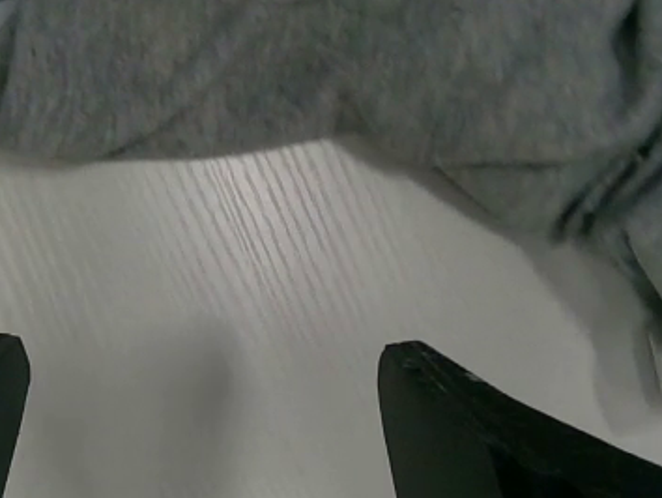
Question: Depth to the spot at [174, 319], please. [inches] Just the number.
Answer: 8.0

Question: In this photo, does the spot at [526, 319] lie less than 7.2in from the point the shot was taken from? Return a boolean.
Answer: False

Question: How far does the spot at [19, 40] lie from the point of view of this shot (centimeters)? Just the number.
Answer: 18.3

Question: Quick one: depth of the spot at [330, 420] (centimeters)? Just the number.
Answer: 21.9

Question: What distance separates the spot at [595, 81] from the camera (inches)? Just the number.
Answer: 8.8

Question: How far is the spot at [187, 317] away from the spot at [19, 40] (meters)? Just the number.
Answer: 0.087

